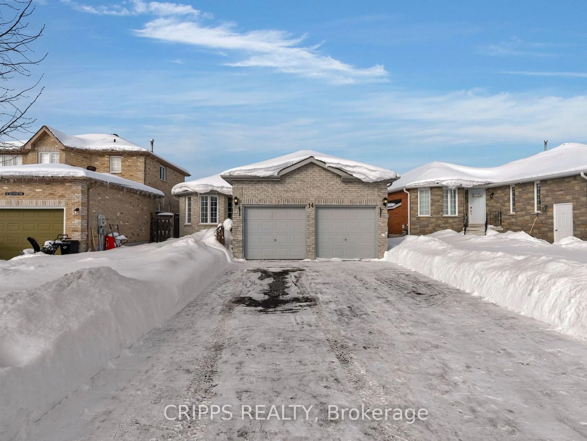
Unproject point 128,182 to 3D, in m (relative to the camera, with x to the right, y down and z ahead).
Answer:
(-9.62, -2.23, 20.17)

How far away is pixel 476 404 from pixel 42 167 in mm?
19303

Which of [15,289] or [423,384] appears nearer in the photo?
[423,384]

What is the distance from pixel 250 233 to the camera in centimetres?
1466

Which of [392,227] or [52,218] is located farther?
[392,227]

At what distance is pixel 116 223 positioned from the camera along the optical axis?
18.7 metres

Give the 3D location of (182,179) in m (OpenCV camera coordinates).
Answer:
(-11.04, -4.05, 34.40)

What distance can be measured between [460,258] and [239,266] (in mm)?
7399

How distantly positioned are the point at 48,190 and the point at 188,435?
17.0 metres

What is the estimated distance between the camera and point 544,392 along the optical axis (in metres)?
3.29

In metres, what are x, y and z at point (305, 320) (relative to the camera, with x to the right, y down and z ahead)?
(0.21, 1.68, 5.80)

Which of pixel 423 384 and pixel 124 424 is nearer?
pixel 124 424

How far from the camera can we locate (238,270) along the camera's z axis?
466 inches

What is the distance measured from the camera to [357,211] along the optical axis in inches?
589

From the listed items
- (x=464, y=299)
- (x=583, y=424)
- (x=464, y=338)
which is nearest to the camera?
(x=583, y=424)

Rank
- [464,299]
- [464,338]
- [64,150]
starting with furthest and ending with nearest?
[64,150]
[464,299]
[464,338]

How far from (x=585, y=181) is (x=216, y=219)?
19.8 meters

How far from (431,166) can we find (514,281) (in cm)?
2041

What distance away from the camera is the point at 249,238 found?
14655mm

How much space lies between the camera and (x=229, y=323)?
18.6ft

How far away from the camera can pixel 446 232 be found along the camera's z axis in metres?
19.9

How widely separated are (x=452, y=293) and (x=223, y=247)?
9367mm

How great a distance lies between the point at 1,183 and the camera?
15610 millimetres
